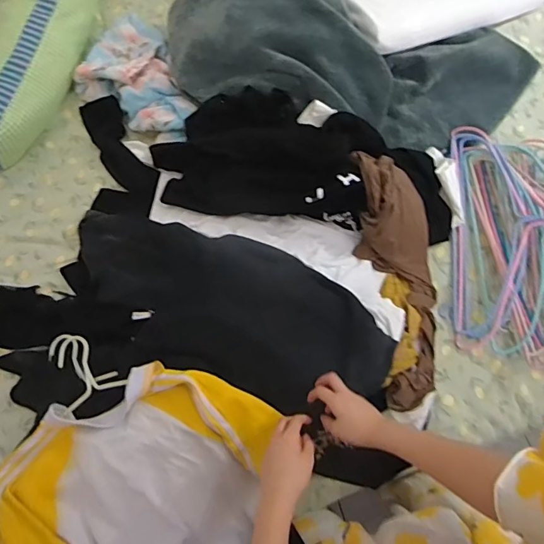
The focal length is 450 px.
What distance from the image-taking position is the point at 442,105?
1048 millimetres

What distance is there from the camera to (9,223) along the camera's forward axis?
0.975m

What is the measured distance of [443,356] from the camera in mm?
882

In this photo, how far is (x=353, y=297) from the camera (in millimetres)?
803

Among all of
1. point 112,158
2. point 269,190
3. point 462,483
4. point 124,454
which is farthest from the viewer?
point 112,158

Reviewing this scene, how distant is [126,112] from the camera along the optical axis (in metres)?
0.991

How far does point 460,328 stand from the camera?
35.34 inches

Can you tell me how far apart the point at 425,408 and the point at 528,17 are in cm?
105.6

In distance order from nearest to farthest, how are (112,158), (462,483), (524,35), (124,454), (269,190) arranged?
(462,483), (124,454), (269,190), (112,158), (524,35)

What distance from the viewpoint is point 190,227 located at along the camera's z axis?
0.907 metres

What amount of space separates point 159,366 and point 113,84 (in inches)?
26.50

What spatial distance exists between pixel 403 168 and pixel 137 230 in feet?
1.807

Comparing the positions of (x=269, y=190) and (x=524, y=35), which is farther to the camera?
(x=524, y=35)

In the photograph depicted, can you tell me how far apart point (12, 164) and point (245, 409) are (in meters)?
0.755

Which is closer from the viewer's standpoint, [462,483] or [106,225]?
[462,483]

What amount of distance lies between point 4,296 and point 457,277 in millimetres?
930

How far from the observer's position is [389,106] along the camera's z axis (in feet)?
3.316

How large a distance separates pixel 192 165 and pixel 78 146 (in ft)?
0.991

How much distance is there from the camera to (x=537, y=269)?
35.64 inches

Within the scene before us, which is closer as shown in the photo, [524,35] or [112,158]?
[112,158]

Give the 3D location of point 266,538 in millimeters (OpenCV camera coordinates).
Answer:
(-7, 305, 510)

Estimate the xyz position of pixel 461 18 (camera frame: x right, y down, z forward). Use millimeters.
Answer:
(500, -669, 1176)

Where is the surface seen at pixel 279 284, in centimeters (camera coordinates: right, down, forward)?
(1.3, 2.2, 78.4)
